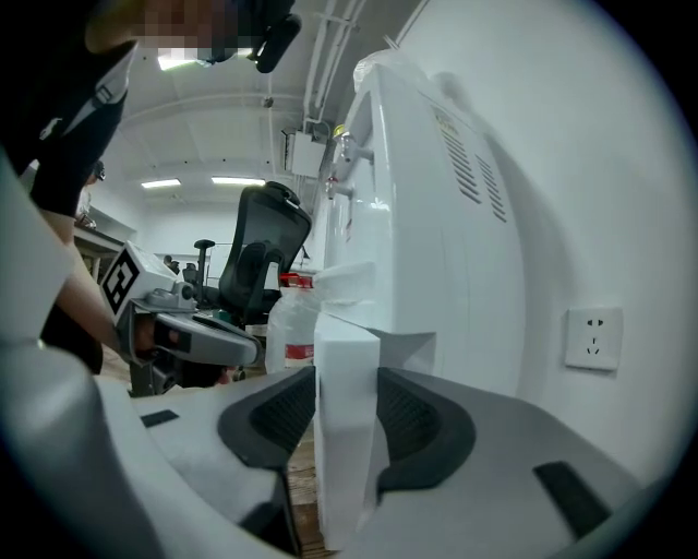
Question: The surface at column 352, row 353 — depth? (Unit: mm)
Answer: Around 104 millimeters

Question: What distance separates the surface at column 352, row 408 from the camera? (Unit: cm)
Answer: Around 10 centimeters

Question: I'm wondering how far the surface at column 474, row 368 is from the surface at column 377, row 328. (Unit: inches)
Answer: Around 5 inches

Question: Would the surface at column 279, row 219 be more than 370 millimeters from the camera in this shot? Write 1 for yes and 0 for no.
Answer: 1

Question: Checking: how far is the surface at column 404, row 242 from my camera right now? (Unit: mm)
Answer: Around 115 millimeters

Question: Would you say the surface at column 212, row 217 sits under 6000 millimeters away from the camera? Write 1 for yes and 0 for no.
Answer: 1

